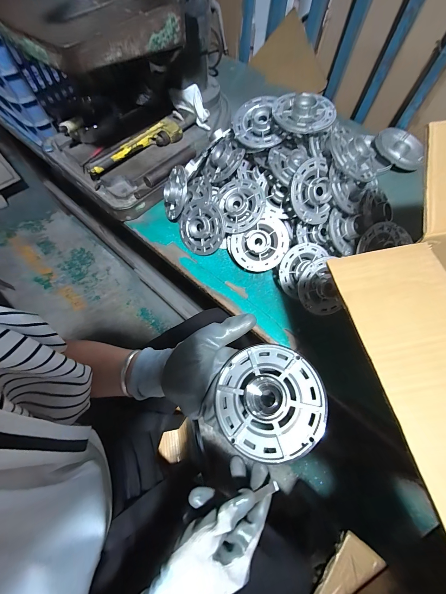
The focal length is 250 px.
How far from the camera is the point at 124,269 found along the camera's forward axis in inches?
52.07

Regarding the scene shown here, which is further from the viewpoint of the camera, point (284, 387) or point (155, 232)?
point (155, 232)

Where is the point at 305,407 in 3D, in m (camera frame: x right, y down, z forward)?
(0.079, 0.105, 0.238)

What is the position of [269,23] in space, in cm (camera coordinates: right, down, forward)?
(14.8, -86.8, 79.3)

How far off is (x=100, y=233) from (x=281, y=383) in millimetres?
1164

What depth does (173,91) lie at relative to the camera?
647mm

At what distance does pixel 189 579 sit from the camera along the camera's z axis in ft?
0.751

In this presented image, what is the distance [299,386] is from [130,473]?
0.340 m

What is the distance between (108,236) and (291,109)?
0.951 m

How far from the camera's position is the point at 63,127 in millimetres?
535

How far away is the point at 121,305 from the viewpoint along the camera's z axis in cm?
123.9

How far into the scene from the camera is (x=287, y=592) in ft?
1.381

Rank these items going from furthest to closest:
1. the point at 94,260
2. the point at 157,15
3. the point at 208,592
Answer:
the point at 94,260 > the point at 157,15 > the point at 208,592

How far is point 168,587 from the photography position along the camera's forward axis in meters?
0.231

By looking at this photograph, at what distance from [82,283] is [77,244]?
275 millimetres

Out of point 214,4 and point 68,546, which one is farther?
point 214,4

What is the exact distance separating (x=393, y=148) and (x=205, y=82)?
52.9cm

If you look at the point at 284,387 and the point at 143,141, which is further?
the point at 143,141

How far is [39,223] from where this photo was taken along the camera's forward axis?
143.2cm

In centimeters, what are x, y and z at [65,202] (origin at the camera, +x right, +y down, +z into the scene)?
(-76.0, -45.6, 120.8)

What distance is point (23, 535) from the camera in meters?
0.191

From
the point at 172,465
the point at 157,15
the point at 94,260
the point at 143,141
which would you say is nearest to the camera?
the point at 157,15

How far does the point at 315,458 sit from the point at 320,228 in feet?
2.971
